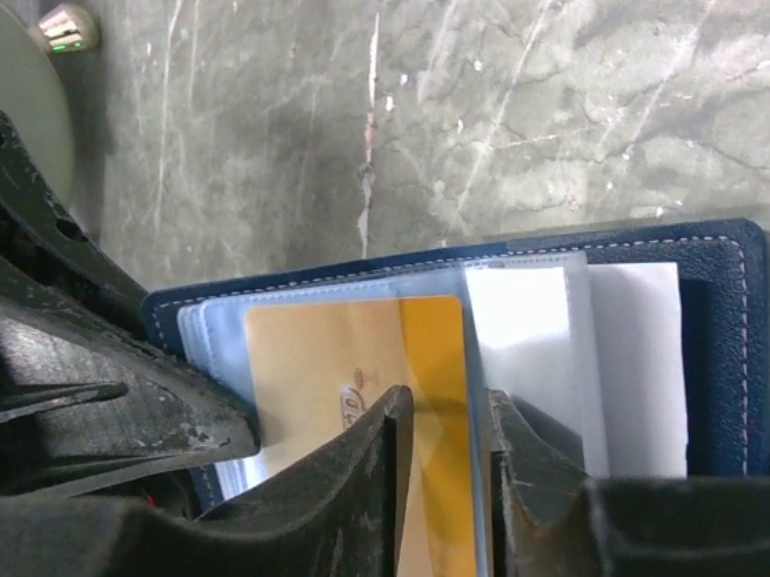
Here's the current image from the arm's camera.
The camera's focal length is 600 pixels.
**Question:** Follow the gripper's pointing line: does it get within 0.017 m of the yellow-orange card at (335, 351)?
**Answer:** No

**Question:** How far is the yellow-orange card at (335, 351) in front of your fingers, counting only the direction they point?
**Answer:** About 0.008 m

